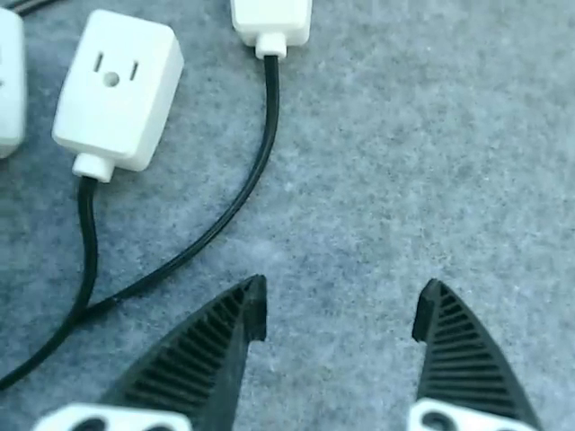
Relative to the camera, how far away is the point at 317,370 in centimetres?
14.2

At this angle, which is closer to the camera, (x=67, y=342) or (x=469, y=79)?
(x=67, y=342)

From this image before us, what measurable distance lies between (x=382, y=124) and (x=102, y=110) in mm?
103

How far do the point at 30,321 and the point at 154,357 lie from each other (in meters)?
0.072

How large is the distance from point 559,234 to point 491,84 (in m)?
0.068

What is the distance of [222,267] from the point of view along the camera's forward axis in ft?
0.477

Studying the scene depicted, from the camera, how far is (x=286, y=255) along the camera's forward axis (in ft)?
0.490

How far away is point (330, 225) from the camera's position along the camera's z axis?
15.4 cm

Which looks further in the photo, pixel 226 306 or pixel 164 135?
pixel 164 135

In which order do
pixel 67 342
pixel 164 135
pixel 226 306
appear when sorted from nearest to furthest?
pixel 226 306 → pixel 67 342 → pixel 164 135

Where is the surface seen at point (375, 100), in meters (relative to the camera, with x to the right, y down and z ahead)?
(0.031, -0.048, 0.167)

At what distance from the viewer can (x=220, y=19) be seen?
16.9cm

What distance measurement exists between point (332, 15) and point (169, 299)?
131 mm

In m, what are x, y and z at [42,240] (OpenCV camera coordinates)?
(-0.088, 0.008, 0.141)

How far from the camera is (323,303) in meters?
0.147

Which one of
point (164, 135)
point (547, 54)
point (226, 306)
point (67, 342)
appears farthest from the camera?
point (547, 54)

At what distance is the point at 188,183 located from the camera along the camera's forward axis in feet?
0.495

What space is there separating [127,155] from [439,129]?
0.394 ft

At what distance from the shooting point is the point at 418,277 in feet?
0.503

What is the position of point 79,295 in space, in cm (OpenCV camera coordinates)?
(-7.3, 2.7, 13.6)

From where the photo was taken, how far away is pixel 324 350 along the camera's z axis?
0.472ft

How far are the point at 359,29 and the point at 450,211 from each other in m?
0.085

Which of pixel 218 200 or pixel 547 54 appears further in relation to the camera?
pixel 547 54
